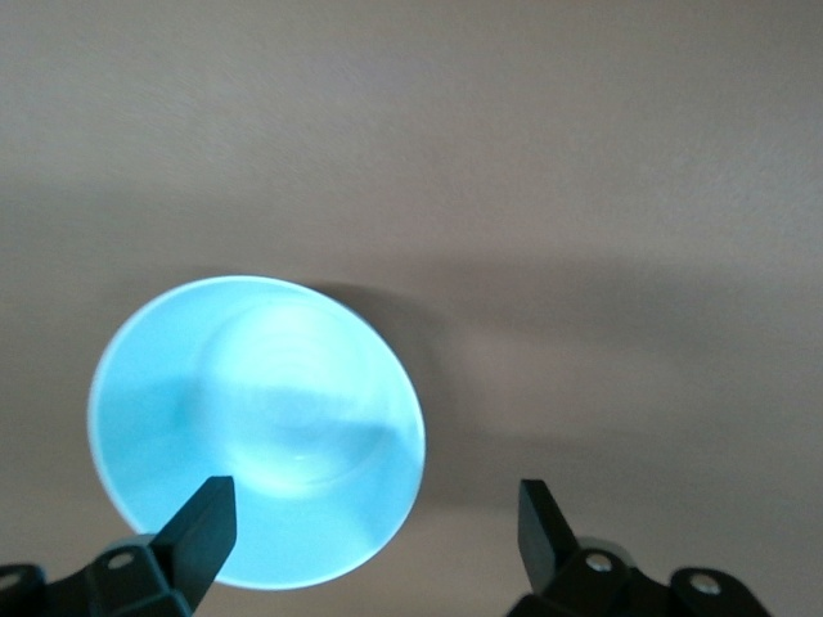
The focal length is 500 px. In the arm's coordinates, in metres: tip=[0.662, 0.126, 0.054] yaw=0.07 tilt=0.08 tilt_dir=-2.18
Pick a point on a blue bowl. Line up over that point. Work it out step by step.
Blue bowl: pixel (252, 379)
Going straight down, the gripper lands at: (392, 439)
Error right in the image ≈ -0.060 m
Error up in the image ≈ 0.023 m
Image right, in the arm's axes = (cos(yaw), sin(yaw)) = (cos(0.07), sin(0.07)) = (0.998, 0.070)
Image up, in the arm's axes = (-sin(yaw), cos(yaw)) = (-0.070, 0.998)
Move = error right · image right + error up · image up = -0.060 · (0.998, 0.070) + 0.023 · (-0.070, 0.998) = (-0.061, 0.019) m
Target = tip + move = (0.662, 0.126) + (-0.061, 0.019) = (0.601, 0.145) m
Distance to move = √((-0.061)² + 0.019²) = 0.064 m
Lined up to begin with (within 0.02 m)? 0.064 ≥ 0.02, so no
